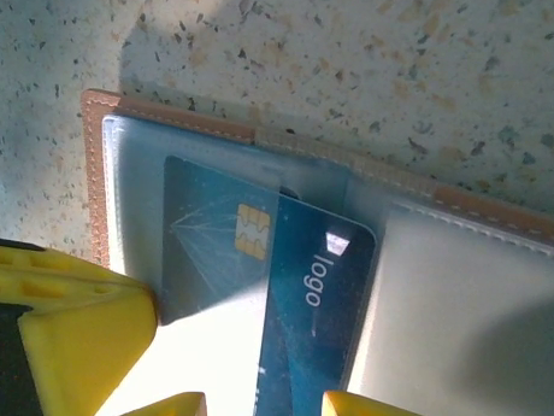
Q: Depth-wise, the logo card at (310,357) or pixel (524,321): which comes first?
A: Pixel (524,321).
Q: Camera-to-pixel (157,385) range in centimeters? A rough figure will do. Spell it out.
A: Fourteen centimetres.
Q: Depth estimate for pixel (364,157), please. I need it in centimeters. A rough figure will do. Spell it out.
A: Ten centimetres.
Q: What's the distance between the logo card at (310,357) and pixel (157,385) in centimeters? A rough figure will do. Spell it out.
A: Six centimetres.
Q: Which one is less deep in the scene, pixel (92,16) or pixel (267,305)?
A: Pixel (267,305).
